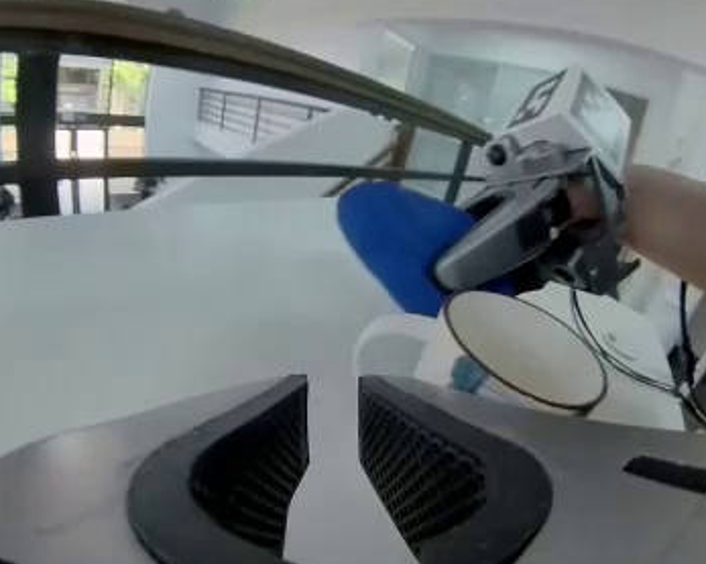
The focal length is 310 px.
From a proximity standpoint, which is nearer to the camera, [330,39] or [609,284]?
[609,284]

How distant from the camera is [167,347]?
7.43 inches

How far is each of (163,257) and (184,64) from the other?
1.110ft

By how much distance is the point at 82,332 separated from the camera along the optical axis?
0.168 meters

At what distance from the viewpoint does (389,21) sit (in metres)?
2.873

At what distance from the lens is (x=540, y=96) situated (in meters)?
0.189

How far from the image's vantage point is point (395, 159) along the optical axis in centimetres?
318.4

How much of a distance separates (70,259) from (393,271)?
28.1cm

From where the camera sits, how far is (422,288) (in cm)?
18.3

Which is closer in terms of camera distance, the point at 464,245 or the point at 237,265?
the point at 464,245

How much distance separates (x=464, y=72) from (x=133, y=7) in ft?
16.718

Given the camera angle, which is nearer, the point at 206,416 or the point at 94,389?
the point at 206,416

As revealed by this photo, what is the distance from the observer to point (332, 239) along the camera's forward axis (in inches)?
16.39

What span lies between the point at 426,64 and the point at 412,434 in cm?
554.4

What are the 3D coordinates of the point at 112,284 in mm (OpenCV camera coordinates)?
(-197, 8, 215)

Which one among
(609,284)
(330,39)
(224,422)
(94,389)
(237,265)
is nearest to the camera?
(224,422)

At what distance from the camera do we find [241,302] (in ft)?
0.831

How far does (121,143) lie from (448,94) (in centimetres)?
577.3

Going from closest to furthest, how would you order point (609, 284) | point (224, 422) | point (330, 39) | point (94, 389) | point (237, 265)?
1. point (224, 422)
2. point (94, 389)
3. point (609, 284)
4. point (237, 265)
5. point (330, 39)

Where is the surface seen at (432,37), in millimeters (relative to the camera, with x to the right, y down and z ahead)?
(1214, -3451, 3520)

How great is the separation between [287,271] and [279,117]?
5.011m

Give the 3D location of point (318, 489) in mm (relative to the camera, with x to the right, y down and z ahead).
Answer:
(-16, 107, 147)

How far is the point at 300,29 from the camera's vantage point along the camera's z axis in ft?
11.665
